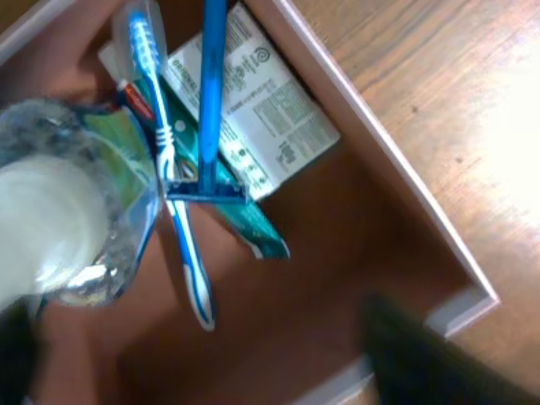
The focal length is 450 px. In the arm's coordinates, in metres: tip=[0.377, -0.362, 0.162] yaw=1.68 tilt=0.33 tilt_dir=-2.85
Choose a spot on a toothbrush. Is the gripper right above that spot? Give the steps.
Toothbrush: at (144, 48)
Going straight down, the gripper lands at: (220, 191)
Offset right in the image ≈ -0.036 m
Offset up in the image ≈ 0.070 m
Image right, in the arm's axes = (cos(yaw), sin(yaw)) = (cos(1.68), sin(1.68)) = (-0.109, 0.994)
Image up, in the arm's axes = (-sin(yaw), cos(yaw)) = (-0.994, -0.109)
Move = offset right × image right + offset up × image up = -0.036 × (-0.109, 0.994) + 0.070 × (-0.994, -0.109) = (-0.066, -0.043) m
New position = tip + move = (0.377, -0.362) + (-0.066, -0.043) = (0.311, -0.405) m
Length of the move = √((-0.066)² + (-0.043)²) = 0.079 m
Lined up (within 0.02 m)? 0.079 ≥ 0.02, so no
